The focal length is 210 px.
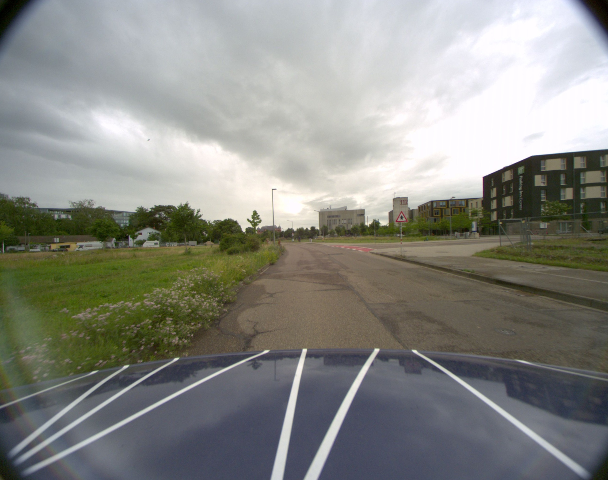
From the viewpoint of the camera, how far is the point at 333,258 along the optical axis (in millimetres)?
17613

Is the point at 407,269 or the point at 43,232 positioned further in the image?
the point at 43,232

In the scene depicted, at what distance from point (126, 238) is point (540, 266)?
313 feet

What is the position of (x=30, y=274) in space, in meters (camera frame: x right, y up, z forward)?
(-14.06, -1.66, 10.93)

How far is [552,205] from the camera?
34.8 meters

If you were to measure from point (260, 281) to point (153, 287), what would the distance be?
3598 mm

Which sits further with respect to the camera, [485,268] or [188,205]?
[188,205]

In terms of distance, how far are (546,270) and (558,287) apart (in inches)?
117

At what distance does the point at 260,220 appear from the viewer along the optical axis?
29.7 metres

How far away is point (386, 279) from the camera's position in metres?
8.48

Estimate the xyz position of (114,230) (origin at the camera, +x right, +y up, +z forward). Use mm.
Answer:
(-32750, 1952, 36592)

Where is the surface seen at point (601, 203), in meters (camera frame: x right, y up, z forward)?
(57.94, 7.67, 41.79)

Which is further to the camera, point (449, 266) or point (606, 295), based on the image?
point (449, 266)

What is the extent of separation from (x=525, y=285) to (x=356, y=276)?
16.9ft

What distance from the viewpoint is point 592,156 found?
41.7 meters

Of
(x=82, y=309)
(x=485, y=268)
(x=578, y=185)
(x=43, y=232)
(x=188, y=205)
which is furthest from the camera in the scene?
(x=43, y=232)

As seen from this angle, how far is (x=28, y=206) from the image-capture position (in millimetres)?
71164

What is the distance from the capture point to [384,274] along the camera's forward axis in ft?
31.5

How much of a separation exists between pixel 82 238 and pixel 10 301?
305 ft

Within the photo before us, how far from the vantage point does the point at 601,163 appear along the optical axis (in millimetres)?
41742

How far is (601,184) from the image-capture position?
4184 centimetres

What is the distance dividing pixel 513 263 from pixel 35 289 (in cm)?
1854

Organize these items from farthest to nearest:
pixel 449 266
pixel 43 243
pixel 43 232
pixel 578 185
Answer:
1. pixel 43 232
2. pixel 43 243
3. pixel 578 185
4. pixel 449 266
